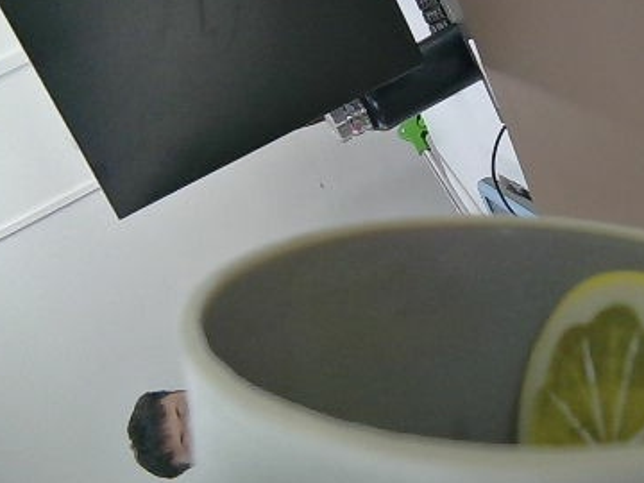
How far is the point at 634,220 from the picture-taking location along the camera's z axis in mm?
602

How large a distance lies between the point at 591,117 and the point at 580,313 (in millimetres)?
486

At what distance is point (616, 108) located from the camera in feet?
1.741

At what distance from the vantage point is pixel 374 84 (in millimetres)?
772

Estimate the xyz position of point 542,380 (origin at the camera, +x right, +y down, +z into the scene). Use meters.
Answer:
(0.036, 0.023, 0.135)

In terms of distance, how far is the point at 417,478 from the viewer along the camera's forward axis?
7.0cm

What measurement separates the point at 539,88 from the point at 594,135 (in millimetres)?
74

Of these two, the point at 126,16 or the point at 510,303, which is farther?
the point at 126,16

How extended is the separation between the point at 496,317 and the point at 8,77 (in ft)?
8.418

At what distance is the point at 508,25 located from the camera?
2.066 feet

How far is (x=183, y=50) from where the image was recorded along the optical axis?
0.743 meters

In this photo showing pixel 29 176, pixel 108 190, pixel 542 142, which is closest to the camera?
pixel 542 142

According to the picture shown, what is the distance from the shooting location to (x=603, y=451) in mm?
70

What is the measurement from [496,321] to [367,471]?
0.072 metres

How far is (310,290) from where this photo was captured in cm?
13.3

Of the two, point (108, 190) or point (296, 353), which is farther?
point (108, 190)

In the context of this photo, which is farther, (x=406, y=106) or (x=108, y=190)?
(x=406, y=106)

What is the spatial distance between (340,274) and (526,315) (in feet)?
0.106

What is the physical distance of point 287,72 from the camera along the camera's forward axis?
757mm

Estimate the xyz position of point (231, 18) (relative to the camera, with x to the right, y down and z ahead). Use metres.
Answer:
(-0.081, -0.200, 0.747)

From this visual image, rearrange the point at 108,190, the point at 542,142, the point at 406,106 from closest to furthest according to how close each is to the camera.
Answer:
the point at 542,142 < the point at 108,190 < the point at 406,106

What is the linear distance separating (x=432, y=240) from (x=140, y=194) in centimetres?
63.0

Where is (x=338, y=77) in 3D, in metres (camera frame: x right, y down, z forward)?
(0.016, -0.152, 0.765)
